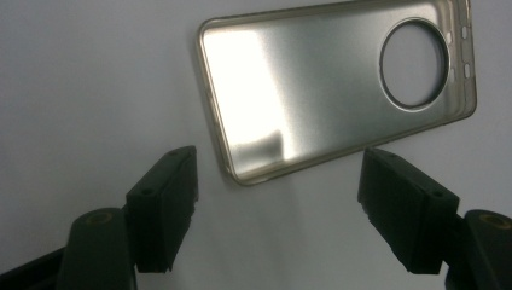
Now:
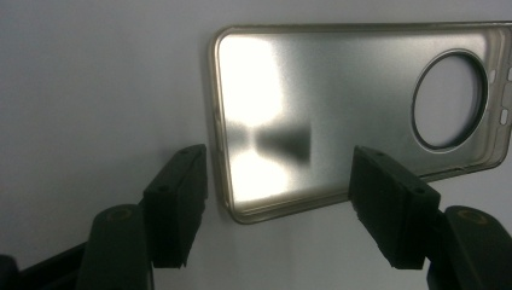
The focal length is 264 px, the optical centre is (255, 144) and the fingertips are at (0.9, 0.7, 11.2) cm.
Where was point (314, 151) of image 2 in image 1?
[300, 119]
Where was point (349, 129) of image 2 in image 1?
[327, 97]
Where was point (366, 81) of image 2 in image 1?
[335, 54]
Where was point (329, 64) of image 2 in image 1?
[300, 43]
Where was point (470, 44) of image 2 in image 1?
[421, 12]
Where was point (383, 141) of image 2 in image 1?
[360, 105]
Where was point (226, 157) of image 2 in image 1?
[222, 128]
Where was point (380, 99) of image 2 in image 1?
[351, 68]
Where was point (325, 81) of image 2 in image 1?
[299, 58]
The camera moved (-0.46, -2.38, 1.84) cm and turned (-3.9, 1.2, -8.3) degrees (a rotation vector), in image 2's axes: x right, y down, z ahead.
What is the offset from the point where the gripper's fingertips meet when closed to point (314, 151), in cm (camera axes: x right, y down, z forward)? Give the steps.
Same point in image 1: (300, 119)
Lens distortion: small
With the camera's turn undone = (300, 119) rotated by (3.9, -1.2, 8.3) degrees = (299, 107)
Disparity in y = 107 - 151 = -44 px
Pixels from centre = 107 - 144 = -37 px
Depth = (focal length * move down - pixels from centre * move ahead) / disparity = (264 * (-2.38) - (-37) * 1.84) / (-44) = (-628.32 - (-68.08)) / (-44) = -560.24 / (-44) = 12.7 cm
Right of the camera = (x - centre x) * depth / focal length = (314 - 255) * 12.7 / 264 = 2.8 cm
Down from the camera = (y - centre y) * depth / focal length = (151 - 144) * 12.7 / 264 = 0.3 cm
From the fingertips = (right, down, depth) - fingertips = (2.8, 0.3, 12.7) - (0.9, 0.7, 11.2) = (1.9, -0.4, 1.5) cm
Is that point where the fingertips would close? maybe
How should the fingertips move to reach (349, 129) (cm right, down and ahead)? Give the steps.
Same point in image 1: (327, 97)
Lens distortion: small
With the camera's turn undone = (327, 97) rotated by (3.9, -1.2, 8.3) degrees = (329, 89)
Disparity in y = 89 - 129 = -40 px
Pixels from centre = 89 - 144 = -55 px
Depth = (focal length * move down - pixels from centre * move ahead) / disparity = (264 * (-2.38) - (-55) * 1.84) / (-40) = (-628.32 - (-101.2)) / (-40) = -527.12 / (-40) = 13.2 cm
Right of the camera = (x - centre x) * depth / focal length = (349 - 255) * 13.2 / 264 = 4.7 cm
Down from the camera = (y - centre y) * depth / focal length = (129 - 144) * 13.2 / 264 = -0.8 cm
From the fingertips = (right, down, depth) - fingertips = (4.7, -0.8, 13.2) - (0.9, 0.7, 11.2) = (3.8, -1.5, 2.0) cm
Is that point where the fingertips would close? no
